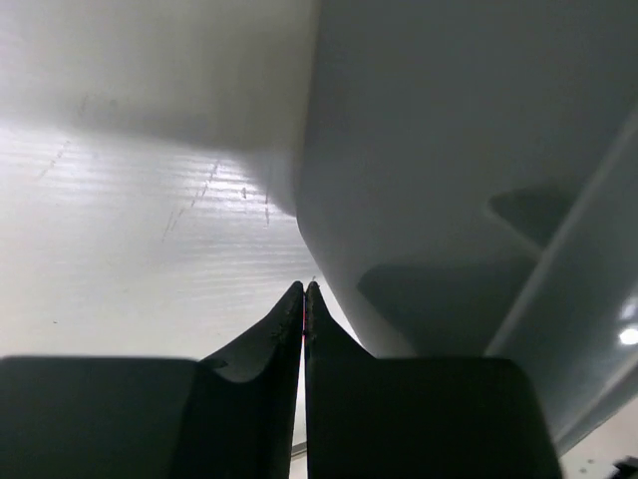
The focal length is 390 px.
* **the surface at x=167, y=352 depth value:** 0.226 meters
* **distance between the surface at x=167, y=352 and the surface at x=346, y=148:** 0.167 meters
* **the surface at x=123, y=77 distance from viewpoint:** 0.133 meters
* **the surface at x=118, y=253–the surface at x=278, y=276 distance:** 0.091 meters
